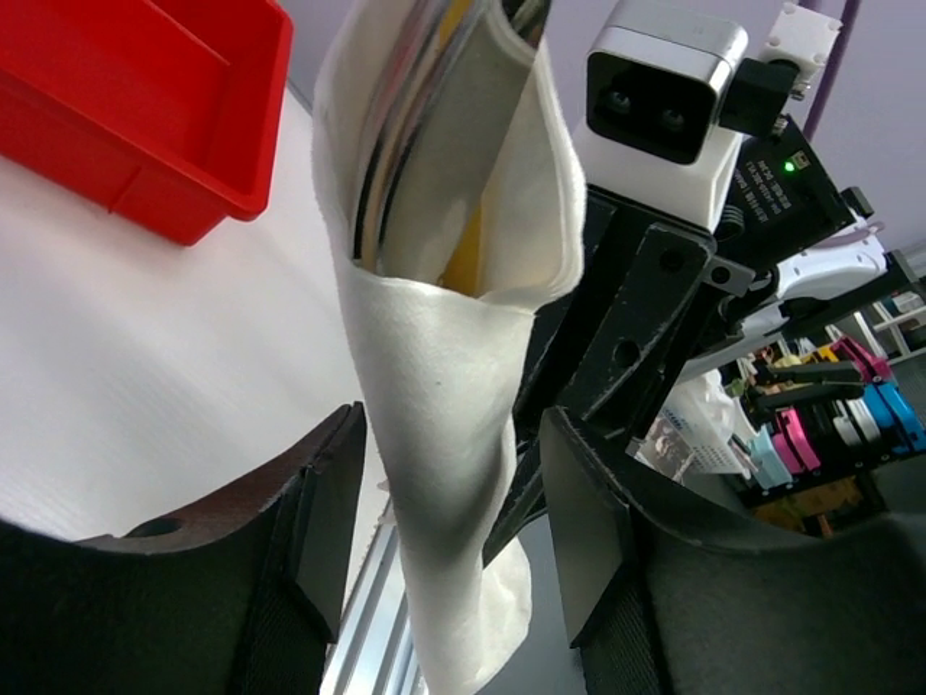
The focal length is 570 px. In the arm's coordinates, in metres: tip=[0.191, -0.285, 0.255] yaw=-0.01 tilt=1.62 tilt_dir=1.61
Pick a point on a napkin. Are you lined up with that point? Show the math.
Napkin: pixel (439, 354)
Spot straight below the gripper: (81, 630)
Gap right in the picture ≈ -0.036 m (measured in the arm's xy plane; from this camera angle, the point appears right of the landing spot)
Gap up in the picture ≈ -0.020 m (measured in the arm's xy plane; from this camera angle, the point appears above the landing spot)
Picture right, in the arm's axes = (cos(yaw), sin(yaw)) = (cos(-0.01), sin(-0.01)) = (1.000, -0.010)
Picture up, in the arm's axes = (-sin(yaw), cos(yaw)) = (0.010, 1.000)
Move = gap right × picture right + gap up × picture up = -0.036 × (1.000, -0.010) + (-0.020) × (0.010, 1.000) = (-0.036, -0.020) m
Target = tip + move = (0.191, -0.285) + (-0.036, -0.020) = (0.155, -0.305) m
Distance to move = √((-0.036)² + (-0.020)²) = 0.041 m
Lined up (within 0.02 m)? 0.041 ≥ 0.02, so no
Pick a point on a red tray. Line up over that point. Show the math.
Red tray: pixel (139, 102)
Spot straight below the gripper: (81, 630)
Gap right in the picture ≈ -0.122 m (measured in the arm's xy plane; from this camera angle, the point appears right of the landing spot)
Gap up in the picture ≈ 0.363 m
Picture right, in the arm's axes = (cos(yaw), sin(yaw)) = (cos(-0.01), sin(-0.01)) = (1.000, -0.010)
Picture up, in the arm's axes = (-sin(yaw), cos(yaw)) = (0.010, 1.000)
Move = gap right × picture right + gap up × picture up = -0.122 × (1.000, -0.010) + 0.363 × (0.010, 1.000) = (-0.118, 0.364) m
Target = tip + move = (0.191, -0.285) + (-0.118, 0.364) = (0.073, 0.079) m
Distance to move = √((-0.118)² + 0.364²) = 0.383 m
Already lined up (within 0.02 m)? 0.383 ≥ 0.02, so no
